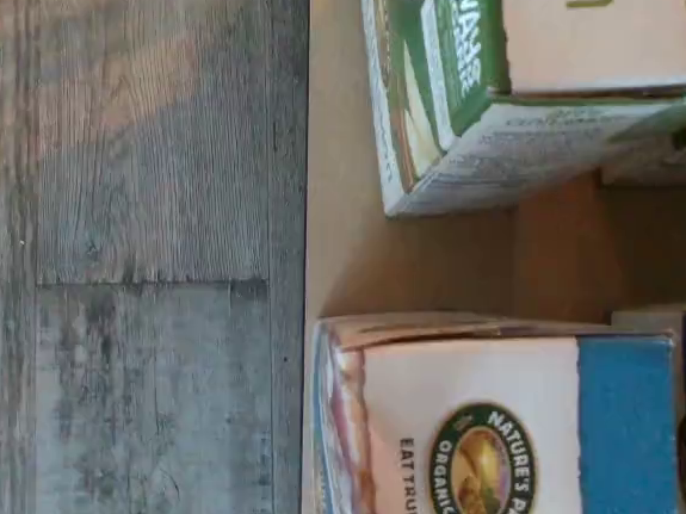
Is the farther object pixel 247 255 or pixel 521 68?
pixel 247 255

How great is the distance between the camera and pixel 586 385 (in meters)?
0.139

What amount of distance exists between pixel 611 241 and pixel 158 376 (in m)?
0.256

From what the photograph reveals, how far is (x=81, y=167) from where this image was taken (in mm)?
422

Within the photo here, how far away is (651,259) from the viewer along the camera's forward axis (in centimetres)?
34.7

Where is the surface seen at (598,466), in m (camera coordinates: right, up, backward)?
(0.050, -0.041, -0.139)

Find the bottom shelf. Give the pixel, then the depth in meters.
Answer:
(334,247), 0.341 meters

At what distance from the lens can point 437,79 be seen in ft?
0.592

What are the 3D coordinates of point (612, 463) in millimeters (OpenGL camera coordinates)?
(52, -40, -139)

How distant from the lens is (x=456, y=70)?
15.9 centimetres

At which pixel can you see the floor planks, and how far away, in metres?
[121,260], 0.418 metres

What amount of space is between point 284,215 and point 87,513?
0.202 meters

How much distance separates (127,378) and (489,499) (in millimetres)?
314

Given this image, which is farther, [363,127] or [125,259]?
[125,259]

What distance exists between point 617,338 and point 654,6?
0.066 m

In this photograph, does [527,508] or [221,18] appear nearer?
[527,508]

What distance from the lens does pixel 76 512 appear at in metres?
0.408

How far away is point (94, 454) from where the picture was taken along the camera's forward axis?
1.346 feet

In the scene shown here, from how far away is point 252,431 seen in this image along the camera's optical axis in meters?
0.412
